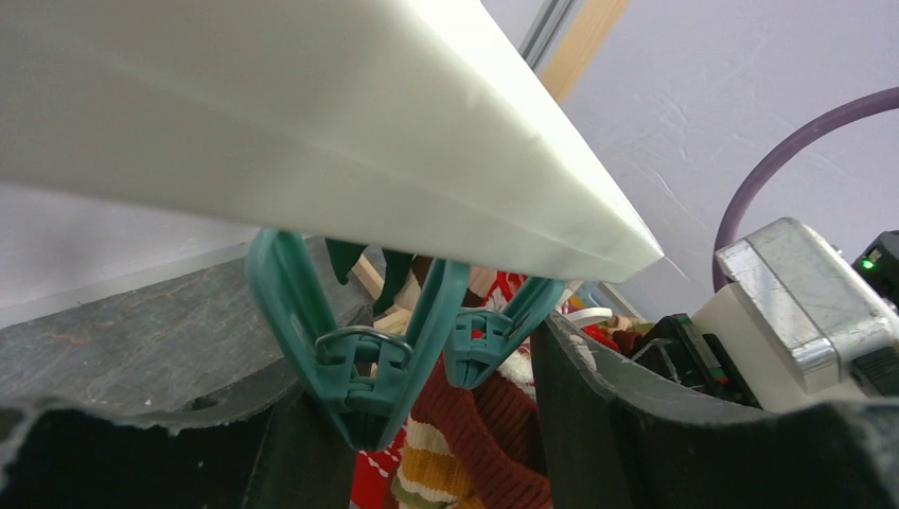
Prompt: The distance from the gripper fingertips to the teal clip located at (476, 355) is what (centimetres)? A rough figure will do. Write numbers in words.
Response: Three centimetres.

